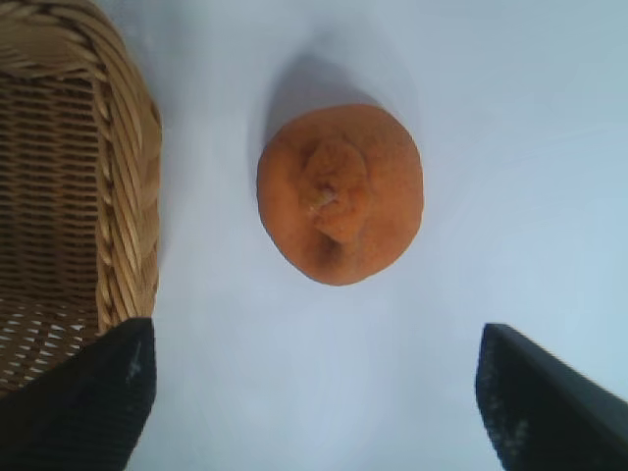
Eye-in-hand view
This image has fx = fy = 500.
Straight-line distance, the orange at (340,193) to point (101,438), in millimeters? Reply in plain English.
Around 120mm, point to point.
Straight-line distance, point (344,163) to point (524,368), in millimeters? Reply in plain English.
Around 113mm, point to point.
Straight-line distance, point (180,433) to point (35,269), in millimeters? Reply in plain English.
Around 127mm, point to point.
